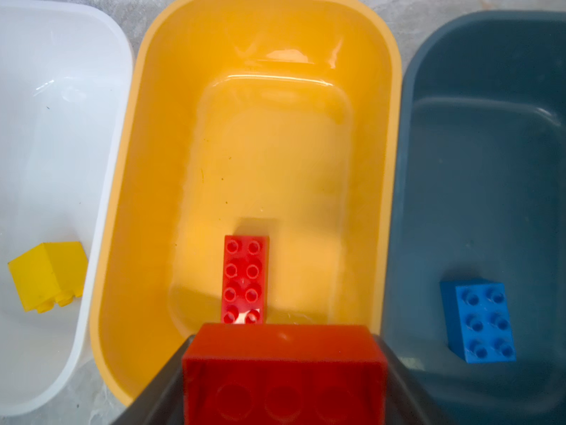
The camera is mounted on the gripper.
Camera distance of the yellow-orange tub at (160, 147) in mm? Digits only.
173
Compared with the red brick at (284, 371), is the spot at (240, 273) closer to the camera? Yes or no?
No.
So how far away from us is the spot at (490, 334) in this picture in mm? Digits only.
160
